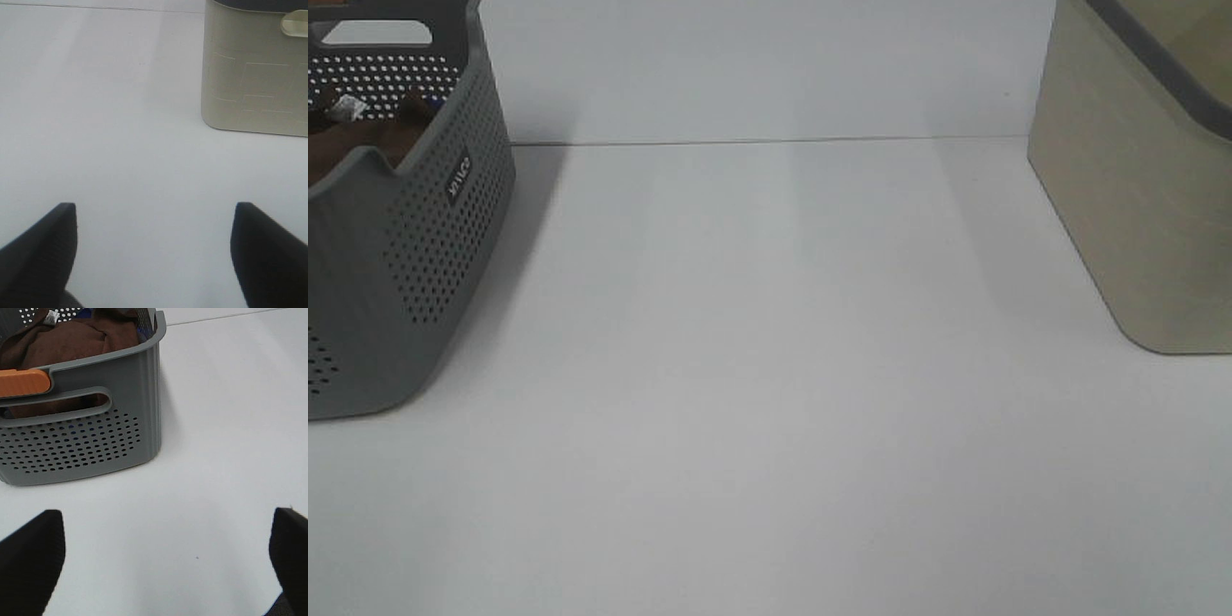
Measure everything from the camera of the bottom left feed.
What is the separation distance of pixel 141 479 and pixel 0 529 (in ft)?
0.607

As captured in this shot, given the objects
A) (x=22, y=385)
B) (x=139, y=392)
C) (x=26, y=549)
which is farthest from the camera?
(x=139, y=392)

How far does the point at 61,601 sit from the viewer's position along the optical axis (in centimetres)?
35.0

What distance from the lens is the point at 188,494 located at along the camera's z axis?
1.383 ft

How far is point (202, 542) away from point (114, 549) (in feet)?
0.340

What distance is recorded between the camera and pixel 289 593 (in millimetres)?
107

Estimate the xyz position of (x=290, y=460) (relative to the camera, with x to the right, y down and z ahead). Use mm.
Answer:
(196, -3, 447)

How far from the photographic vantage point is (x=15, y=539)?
9.5 cm

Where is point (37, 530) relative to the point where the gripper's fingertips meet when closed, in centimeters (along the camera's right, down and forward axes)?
(-4.0, -0.6, -2.2)

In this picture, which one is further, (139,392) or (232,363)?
(232,363)

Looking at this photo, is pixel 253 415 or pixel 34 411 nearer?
pixel 34 411

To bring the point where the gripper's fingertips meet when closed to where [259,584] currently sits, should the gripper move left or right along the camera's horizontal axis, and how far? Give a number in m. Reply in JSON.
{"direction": "right", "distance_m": 0.110}

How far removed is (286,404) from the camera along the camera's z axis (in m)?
0.518

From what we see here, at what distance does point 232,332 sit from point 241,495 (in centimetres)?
41.2

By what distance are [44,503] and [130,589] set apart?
0.161 metres

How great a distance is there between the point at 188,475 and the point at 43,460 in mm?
189

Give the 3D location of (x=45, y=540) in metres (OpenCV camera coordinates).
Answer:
(-0.034, 0.025, 0.105)

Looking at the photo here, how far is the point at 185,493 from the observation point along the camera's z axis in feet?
1.388

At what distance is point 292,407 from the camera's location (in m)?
0.513

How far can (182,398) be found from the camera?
54.3 cm

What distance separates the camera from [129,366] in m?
0.304

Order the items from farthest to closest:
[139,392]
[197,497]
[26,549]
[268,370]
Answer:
[268,370], [197,497], [139,392], [26,549]

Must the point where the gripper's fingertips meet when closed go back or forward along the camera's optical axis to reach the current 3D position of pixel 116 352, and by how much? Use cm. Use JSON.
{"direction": "forward", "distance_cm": 16.8}

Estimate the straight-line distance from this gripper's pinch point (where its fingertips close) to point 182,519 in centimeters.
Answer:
28.3

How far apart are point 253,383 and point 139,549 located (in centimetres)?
36.3

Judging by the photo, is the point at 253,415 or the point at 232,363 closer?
the point at 253,415

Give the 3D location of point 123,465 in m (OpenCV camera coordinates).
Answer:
(-0.042, 0.004, 0.434)
